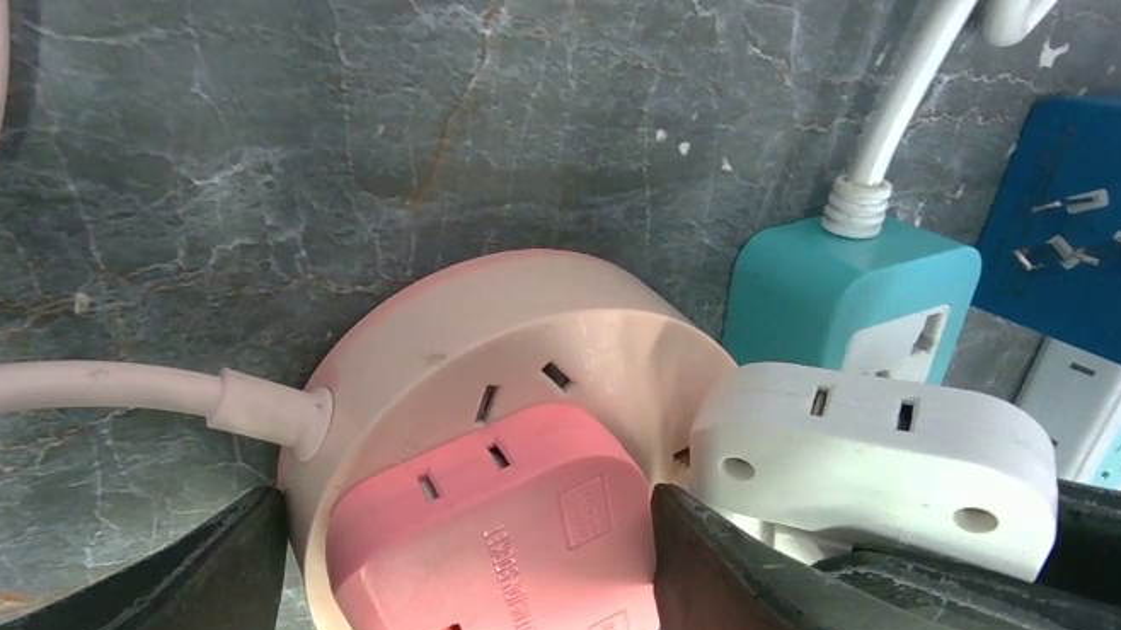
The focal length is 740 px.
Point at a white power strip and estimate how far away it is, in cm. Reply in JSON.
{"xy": [1108, 412], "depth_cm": 24.8}
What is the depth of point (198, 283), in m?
0.127
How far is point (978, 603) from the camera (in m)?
0.112
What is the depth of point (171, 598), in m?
0.090
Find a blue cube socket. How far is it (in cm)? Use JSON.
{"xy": [847, 305], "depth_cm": 15.7}
